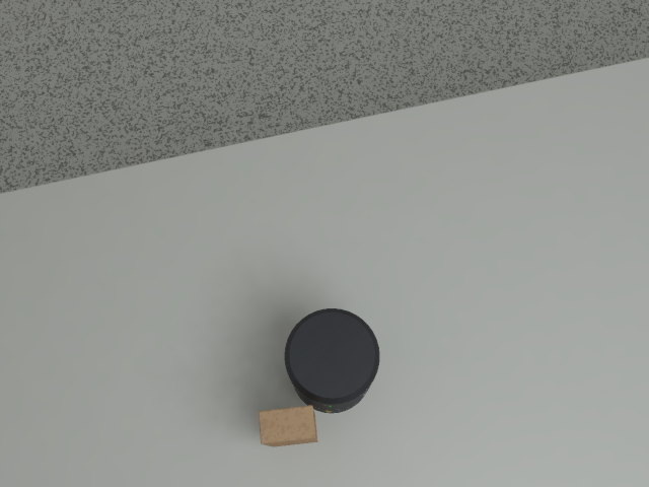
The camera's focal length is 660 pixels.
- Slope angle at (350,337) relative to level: 0°
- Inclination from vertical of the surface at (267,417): 90°
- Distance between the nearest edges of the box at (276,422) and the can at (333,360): 0.4 centimeters
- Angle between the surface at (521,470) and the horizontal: 0°
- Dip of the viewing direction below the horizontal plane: 72°
